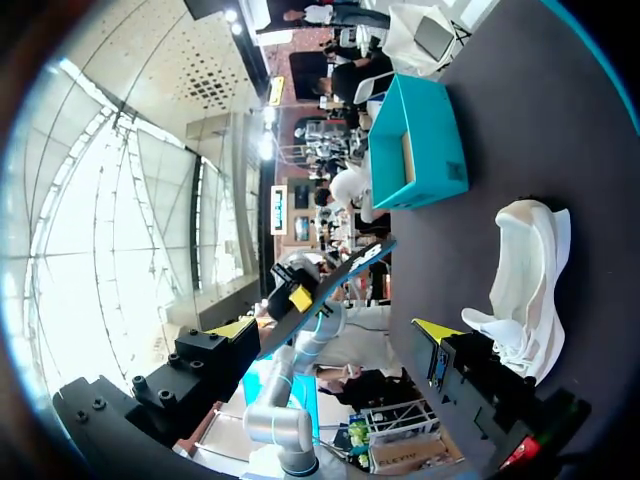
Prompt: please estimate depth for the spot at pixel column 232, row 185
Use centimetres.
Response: Roughly 603.9cm from the viewpoint.

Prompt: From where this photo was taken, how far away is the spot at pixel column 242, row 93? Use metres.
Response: About 4.593m from the camera.

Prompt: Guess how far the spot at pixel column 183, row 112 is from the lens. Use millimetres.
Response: I'd estimate 3871mm.

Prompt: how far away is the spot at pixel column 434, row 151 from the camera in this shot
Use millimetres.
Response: Close to 372mm.

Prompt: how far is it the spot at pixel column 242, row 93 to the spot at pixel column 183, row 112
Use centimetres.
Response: Straight line: 185.4cm.

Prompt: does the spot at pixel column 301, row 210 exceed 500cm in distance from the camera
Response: yes

